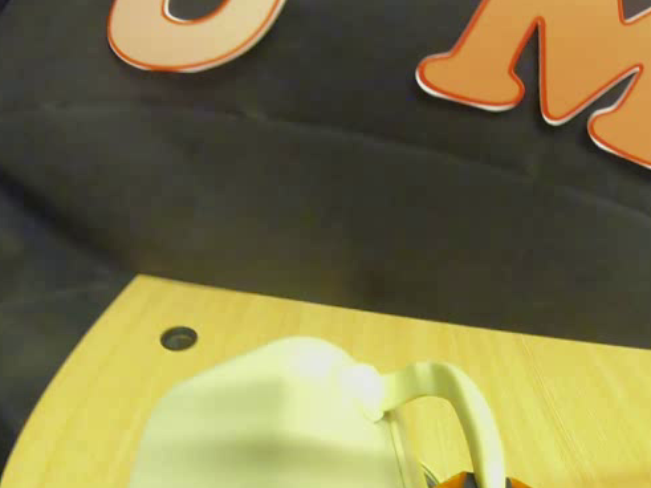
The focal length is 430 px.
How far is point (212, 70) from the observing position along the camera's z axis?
0.486 metres

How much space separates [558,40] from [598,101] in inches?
4.07

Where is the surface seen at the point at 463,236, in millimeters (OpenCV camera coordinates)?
(190, -13, 569)

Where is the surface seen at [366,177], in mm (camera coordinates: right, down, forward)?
(49, -97, 541)

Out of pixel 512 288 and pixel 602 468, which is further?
pixel 512 288

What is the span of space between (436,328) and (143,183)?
0.547m

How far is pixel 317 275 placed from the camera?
2.140 feet

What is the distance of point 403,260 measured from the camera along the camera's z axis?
610mm

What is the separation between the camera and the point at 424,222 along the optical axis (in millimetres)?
566

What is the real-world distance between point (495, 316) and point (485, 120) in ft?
1.220

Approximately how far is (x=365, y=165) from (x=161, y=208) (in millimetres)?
313

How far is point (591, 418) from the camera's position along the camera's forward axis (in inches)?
18.80

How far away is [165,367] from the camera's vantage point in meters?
0.539

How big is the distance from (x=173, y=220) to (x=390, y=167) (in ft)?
1.096

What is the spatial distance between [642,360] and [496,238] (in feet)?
1.489

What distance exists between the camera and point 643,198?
46.7 cm

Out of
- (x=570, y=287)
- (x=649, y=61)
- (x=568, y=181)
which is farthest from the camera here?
(x=570, y=287)

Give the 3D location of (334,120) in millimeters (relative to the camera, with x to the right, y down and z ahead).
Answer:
(1, -170, 502)

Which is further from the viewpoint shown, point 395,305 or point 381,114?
point 395,305

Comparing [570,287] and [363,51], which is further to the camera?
[570,287]

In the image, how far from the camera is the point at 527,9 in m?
0.377

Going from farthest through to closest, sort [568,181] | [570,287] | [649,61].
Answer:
[570,287]
[568,181]
[649,61]

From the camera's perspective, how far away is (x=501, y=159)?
1.618 feet
